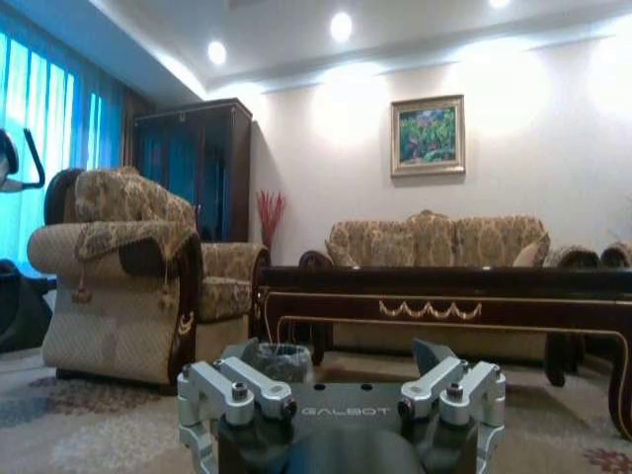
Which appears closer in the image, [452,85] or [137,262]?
[137,262]

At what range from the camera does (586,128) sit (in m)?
3.154

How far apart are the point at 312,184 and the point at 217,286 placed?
86.44 inches

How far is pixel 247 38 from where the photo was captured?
3.694 metres

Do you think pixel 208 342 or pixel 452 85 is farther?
pixel 452 85

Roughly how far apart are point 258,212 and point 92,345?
251.0cm

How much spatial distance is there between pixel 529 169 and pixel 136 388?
12.110ft

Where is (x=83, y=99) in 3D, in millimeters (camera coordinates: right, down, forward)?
(-2842, -1285, 3833)

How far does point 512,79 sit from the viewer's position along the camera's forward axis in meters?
3.387

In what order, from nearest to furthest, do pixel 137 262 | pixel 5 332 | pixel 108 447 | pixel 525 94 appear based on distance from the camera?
pixel 108 447 < pixel 137 262 < pixel 5 332 < pixel 525 94

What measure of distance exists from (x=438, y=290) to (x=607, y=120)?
2981mm

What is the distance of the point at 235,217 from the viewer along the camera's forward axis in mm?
3892

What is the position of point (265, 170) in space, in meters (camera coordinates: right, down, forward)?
(-0.696, -0.690, 4.139)

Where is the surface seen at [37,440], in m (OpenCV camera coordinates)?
(-1.031, 0.548, 1.164)

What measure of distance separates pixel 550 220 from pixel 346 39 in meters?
2.611

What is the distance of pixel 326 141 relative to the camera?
3.929 meters

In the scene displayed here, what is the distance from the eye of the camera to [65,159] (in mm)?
3638

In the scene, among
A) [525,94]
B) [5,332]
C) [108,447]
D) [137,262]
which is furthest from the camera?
[525,94]

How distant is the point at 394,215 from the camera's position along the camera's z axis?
142.40 inches

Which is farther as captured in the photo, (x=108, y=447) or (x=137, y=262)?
(x=137, y=262)

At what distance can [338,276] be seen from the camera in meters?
1.615

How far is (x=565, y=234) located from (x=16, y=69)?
5.582 m

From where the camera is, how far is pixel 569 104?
10.535ft
